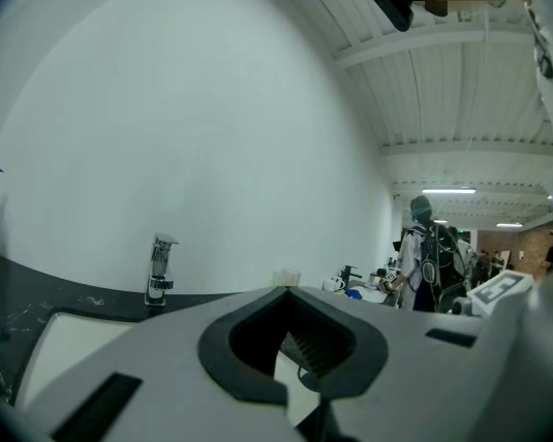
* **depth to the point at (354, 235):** 1380 mm
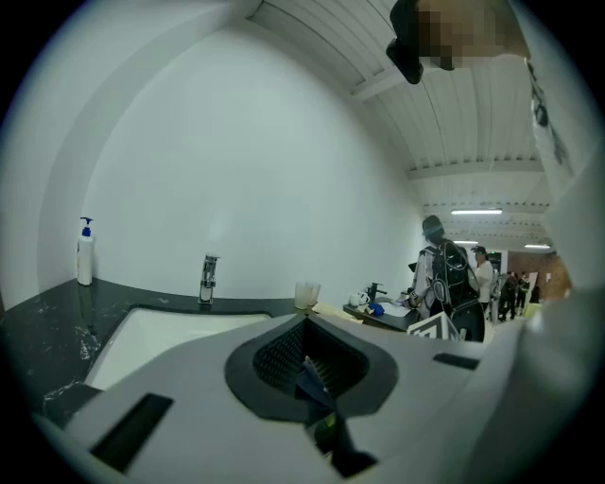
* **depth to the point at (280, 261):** 671 mm
